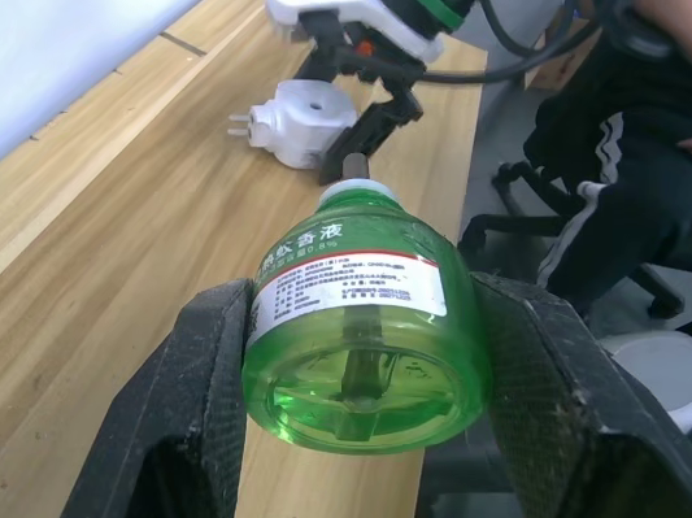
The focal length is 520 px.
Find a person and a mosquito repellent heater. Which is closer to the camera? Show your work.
Person: at (652, 101), depth ≈ 95.2 cm
Mosquito repellent heater: at (309, 122), depth ≈ 34.1 cm
Compare the depths: 34.1 < 95.2
Closer to the camera: mosquito repellent heater
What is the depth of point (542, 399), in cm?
6.7
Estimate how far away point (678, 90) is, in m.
0.927
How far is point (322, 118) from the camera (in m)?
0.347
